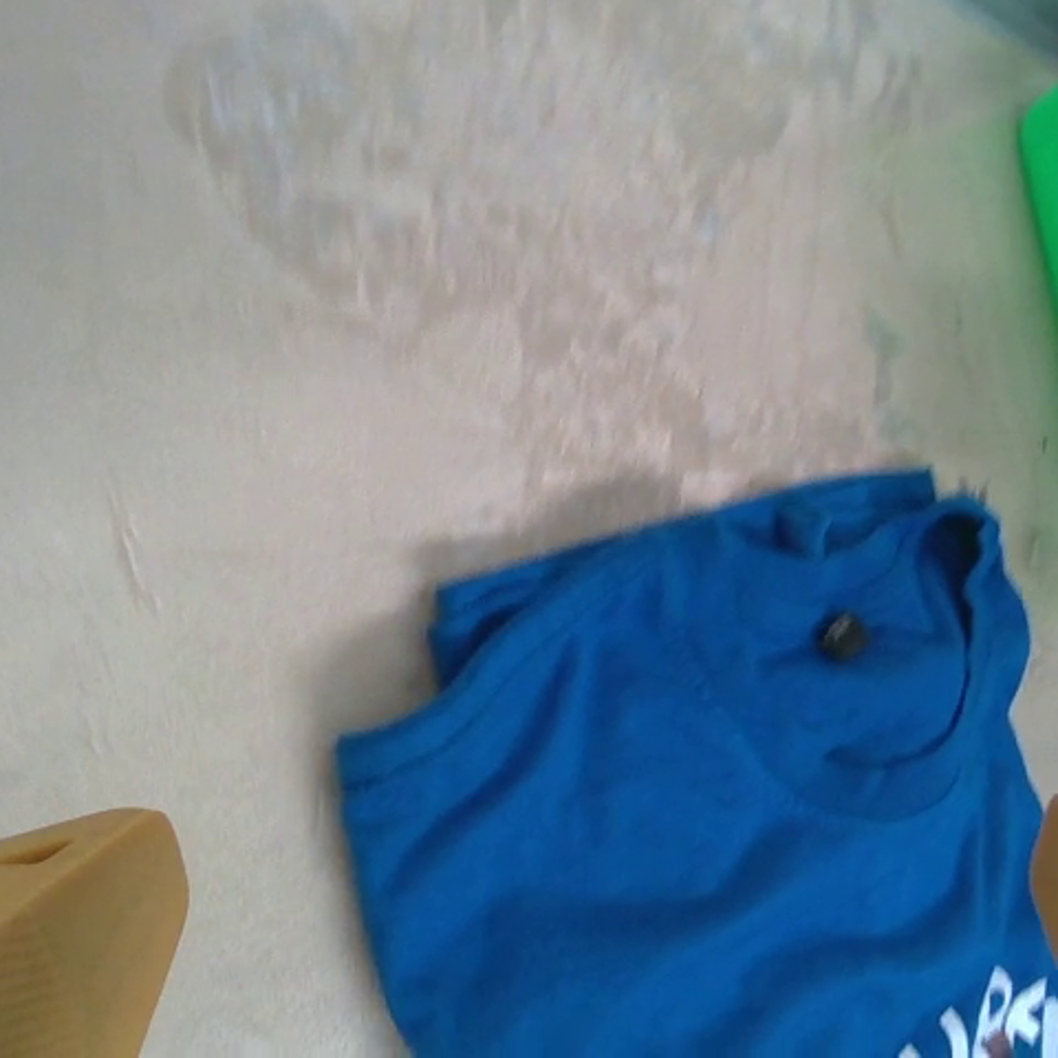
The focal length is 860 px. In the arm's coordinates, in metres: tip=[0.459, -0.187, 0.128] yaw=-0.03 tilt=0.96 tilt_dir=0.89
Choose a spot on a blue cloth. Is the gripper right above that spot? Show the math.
Blue cloth: pixel (666, 827)
Where the gripper would land: (243, 791)
Gap right in the image ≈ 0.106 m
Gap up in the image ≈ -0.011 m
Image right, in the arm's axes = (cos(yaw), sin(yaw)) = (cos(-0.03), sin(-0.03)) = (1.000, -0.030)
Image up, in the arm's axes = (-sin(yaw), cos(yaw)) = (0.030, 1.000)
Move = gap right · image right + gap up · image up = 0.106 · (1.000, -0.030) + (-0.011) · (0.030, 1.000) = (0.106, -0.014) m
New position = tip + move = (0.459, -0.187) + (0.106, -0.014) = (0.565, -0.201) m
Length of the move = √(0.106² + (-0.014)²) = 0.107 m
Lined up (within 0.02 m)? 0.107 ≥ 0.02, so no
